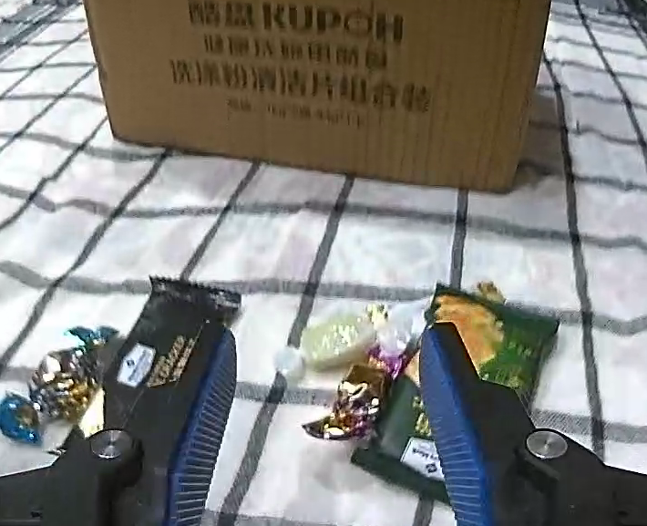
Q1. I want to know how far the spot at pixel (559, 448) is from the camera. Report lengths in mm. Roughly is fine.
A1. About 79 mm

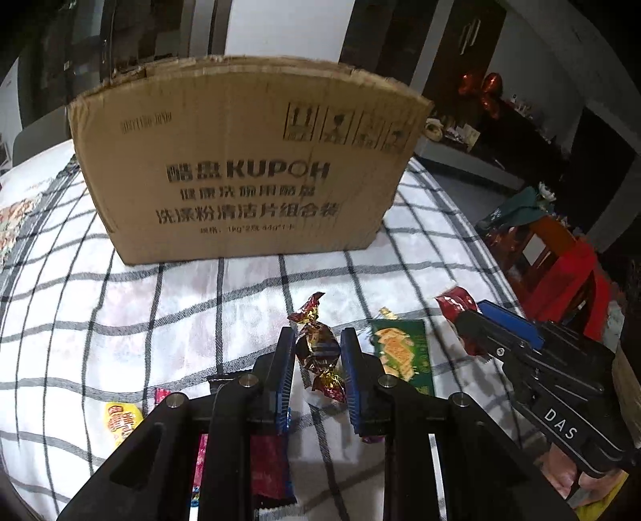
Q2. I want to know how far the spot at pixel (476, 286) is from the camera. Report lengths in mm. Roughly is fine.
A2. About 241 mm

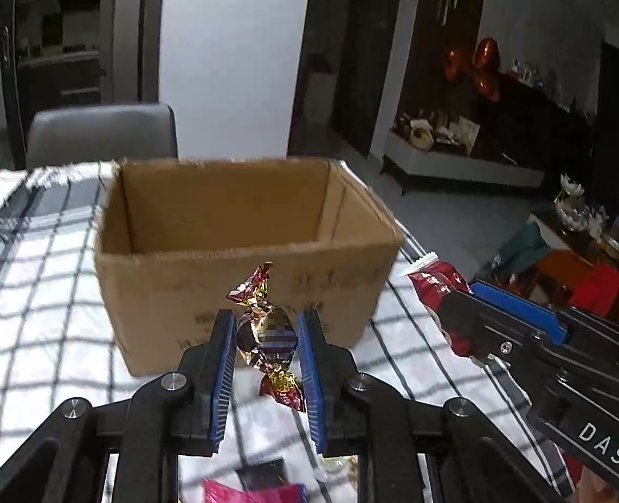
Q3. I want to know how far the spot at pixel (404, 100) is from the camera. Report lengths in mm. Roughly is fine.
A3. About 2332 mm

